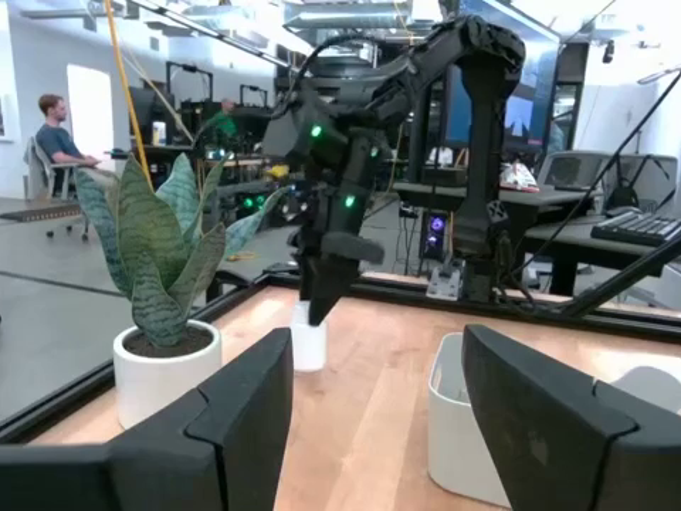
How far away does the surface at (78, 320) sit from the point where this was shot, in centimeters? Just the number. 250.1
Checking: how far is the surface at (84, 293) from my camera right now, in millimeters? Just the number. 2906
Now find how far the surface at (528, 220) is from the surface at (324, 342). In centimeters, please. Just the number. 82.5
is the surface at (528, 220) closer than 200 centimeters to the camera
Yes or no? yes
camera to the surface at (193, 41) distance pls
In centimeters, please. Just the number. 489.6
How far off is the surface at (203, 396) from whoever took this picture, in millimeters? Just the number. 70
